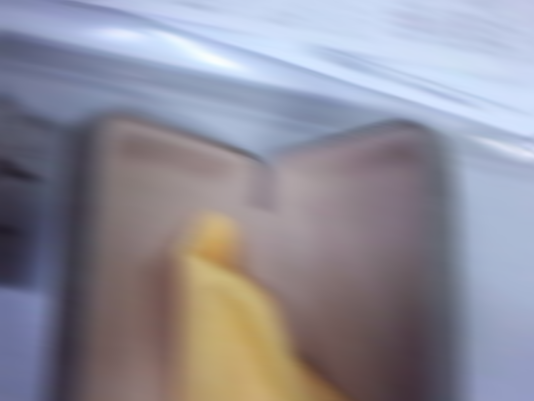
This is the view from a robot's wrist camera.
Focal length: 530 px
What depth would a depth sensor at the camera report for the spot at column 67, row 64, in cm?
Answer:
roughly 19.5 cm
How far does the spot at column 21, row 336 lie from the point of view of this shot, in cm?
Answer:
roughly 18.3 cm
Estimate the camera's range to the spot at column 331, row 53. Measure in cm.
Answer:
roughly 19.2 cm
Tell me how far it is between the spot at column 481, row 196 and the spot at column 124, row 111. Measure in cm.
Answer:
roughly 13.3 cm
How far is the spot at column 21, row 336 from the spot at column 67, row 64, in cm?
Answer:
roughly 9.5 cm
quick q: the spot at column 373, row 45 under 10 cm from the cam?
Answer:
no
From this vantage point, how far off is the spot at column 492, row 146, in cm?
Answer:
roughly 19.4 cm
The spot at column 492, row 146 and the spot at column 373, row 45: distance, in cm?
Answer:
roughly 5.8 cm
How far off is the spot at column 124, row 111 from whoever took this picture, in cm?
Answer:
roughly 19.4 cm
